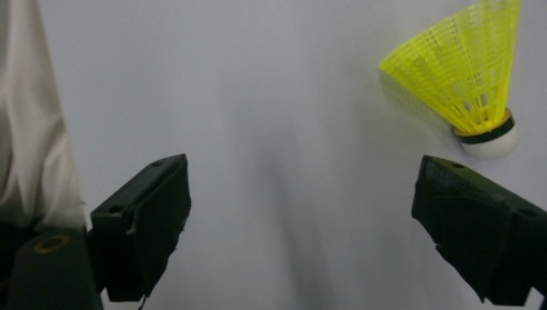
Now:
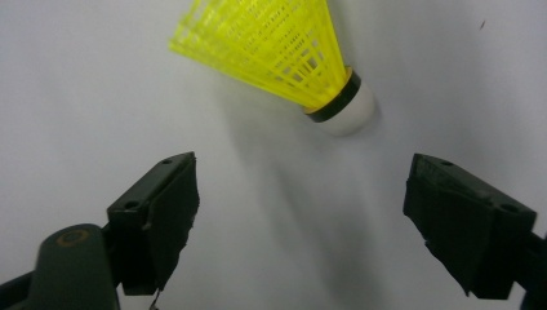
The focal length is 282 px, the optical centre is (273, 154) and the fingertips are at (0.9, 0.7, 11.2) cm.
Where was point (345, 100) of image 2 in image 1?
[496, 134]
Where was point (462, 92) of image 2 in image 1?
out of view
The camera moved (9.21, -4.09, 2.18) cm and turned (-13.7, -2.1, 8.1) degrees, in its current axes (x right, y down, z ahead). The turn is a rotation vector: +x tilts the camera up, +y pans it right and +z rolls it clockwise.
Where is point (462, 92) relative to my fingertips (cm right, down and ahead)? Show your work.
In image 1: out of view, so can't triangulate
Depth ≈ 13.1 cm
Right of the camera = (x − centre x) × depth ÷ focal length = (462 − 273) × 13.1 ÷ 282 = 8.8 cm
Down from the camera = (y − centre y) × depth ÷ focal length = (92 − 154) × 13.1 ÷ 282 = -2.9 cm
From the fingertips = (right, down, depth) − fingertips = (8.8, -2.9, 13.1) − (0.9, 0.7, 11.2) = (7.9, -3.6, 1.9) cm
Is that point where the fingertips would close? no
